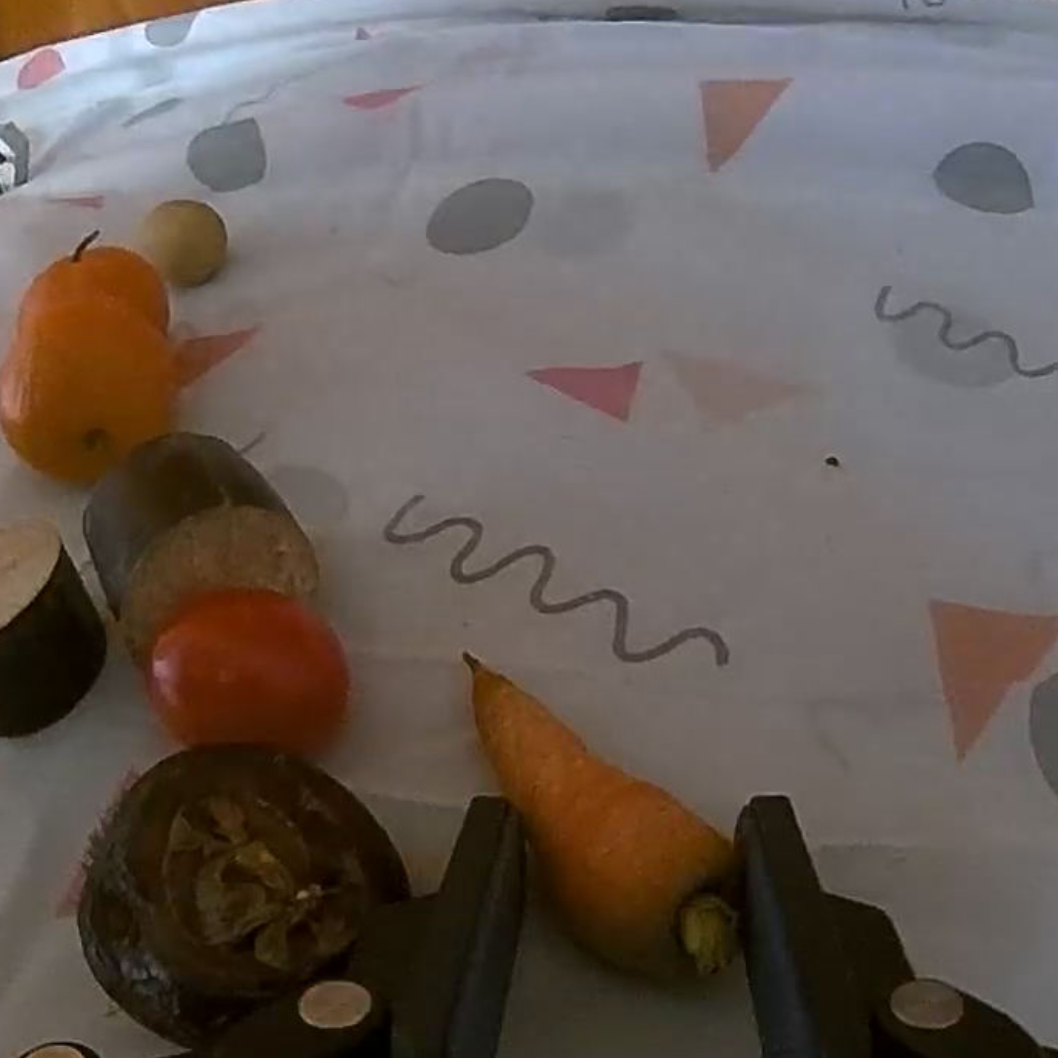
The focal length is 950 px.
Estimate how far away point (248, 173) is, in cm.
26.5
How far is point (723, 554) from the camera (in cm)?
16.0
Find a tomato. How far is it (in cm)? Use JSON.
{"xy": [249, 668], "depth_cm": 12.4}
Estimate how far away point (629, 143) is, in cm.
24.6
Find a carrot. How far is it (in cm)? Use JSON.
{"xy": [634, 869], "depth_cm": 10.6}
